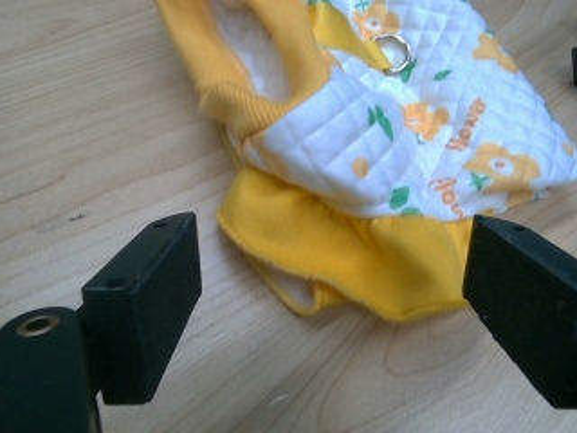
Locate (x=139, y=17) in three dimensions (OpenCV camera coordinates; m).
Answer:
(-0.080, -0.107, 0.210)

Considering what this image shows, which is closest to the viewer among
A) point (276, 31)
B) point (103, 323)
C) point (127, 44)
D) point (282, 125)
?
point (103, 323)

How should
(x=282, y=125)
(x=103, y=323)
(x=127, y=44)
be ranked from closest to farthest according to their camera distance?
(x=103, y=323), (x=282, y=125), (x=127, y=44)

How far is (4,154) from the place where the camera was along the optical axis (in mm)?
156

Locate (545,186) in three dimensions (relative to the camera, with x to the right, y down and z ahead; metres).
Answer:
(0.102, -0.012, 0.152)

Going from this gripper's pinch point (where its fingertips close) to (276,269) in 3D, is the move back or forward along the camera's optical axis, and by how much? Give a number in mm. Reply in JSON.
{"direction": "forward", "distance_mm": 25}

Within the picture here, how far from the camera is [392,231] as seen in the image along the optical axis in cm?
12.5

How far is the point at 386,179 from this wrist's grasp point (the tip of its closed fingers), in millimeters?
37

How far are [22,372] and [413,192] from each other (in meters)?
0.119

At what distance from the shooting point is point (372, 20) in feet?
0.688

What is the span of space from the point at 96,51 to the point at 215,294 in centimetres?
14.0

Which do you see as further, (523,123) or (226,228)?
(523,123)

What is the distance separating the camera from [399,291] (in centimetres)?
12.1

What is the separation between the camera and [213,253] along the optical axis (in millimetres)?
144

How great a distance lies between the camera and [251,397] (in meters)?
0.121

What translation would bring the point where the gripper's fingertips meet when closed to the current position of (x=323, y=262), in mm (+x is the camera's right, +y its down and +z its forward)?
(0, 8, 17)

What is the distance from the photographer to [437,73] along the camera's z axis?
0.182 meters

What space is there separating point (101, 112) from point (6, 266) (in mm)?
75

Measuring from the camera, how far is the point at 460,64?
18.0cm

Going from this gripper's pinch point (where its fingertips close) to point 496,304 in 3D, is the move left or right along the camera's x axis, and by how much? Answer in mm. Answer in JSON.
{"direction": "right", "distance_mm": 33}

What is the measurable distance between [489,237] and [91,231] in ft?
0.425

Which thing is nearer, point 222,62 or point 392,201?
point 392,201

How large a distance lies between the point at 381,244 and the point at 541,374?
0.063 m

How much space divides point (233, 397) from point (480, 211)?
0.112 m

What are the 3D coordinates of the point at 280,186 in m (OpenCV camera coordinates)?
(-0.003, -0.010, 0.138)

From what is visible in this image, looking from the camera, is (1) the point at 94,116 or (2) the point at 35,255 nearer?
(2) the point at 35,255

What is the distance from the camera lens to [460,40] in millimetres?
187
